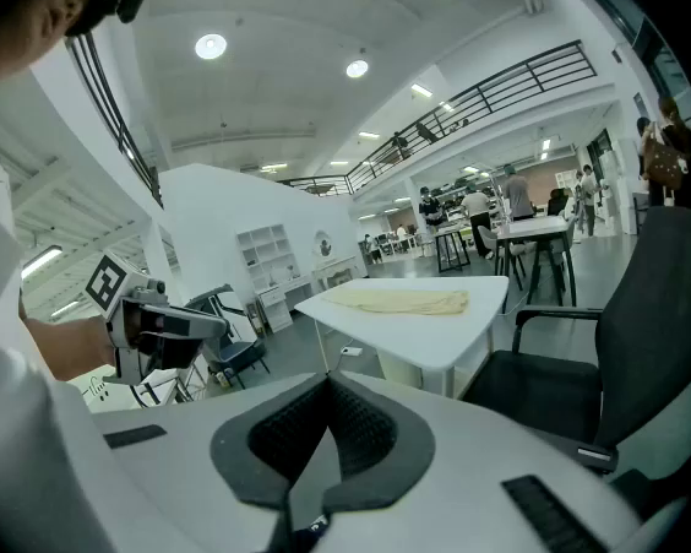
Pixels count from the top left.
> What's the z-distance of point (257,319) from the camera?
about 9.4 ft
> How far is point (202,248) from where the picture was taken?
about 9.2 ft
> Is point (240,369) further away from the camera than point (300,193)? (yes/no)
no
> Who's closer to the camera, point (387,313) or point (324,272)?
point (387,313)
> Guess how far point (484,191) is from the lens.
about 12.1 ft
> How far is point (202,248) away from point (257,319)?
about 5.5 ft
